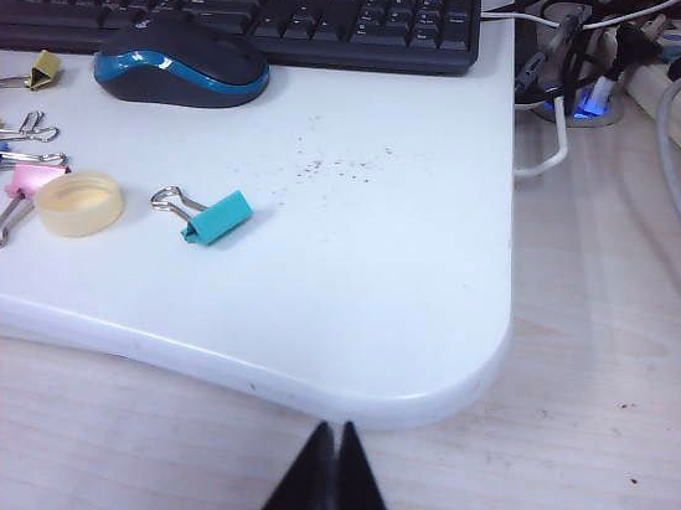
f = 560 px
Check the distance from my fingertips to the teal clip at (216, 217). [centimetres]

The straight-line distance between the gripper tips and the teal clip at (216, 217) is 15.3 centimetres.

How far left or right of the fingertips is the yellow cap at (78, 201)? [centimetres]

The off-center distance of the yellow cap at (78, 201) from the gripper centerline is 13.1 centimetres left.

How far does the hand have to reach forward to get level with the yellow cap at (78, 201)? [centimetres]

The gripper's remaining advance to be level with the yellow cap at (78, 201) is 14.8 centimetres.

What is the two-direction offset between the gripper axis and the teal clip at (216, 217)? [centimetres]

The in-plane displacement from the gripper axis to the teal clip at (216, 217) amounts to 6.6 centimetres left and 4.1 centimetres down.

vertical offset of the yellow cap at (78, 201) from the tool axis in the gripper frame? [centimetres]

The TCP, moving up or down in the gripper frame to center on the yellow cap at (78, 201), needs to go 4.4 centimetres down.

